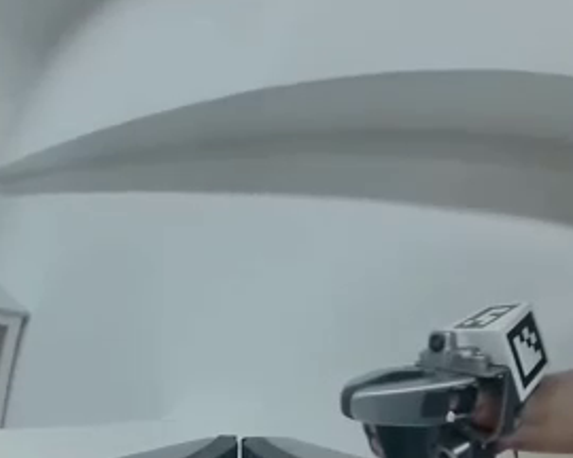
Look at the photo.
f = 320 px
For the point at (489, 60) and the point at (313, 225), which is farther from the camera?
the point at (313, 225)

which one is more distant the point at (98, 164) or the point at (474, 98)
the point at (98, 164)

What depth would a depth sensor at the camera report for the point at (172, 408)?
66.4 cm

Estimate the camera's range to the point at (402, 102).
58.7 cm

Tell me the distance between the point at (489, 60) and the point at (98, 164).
139.4 cm

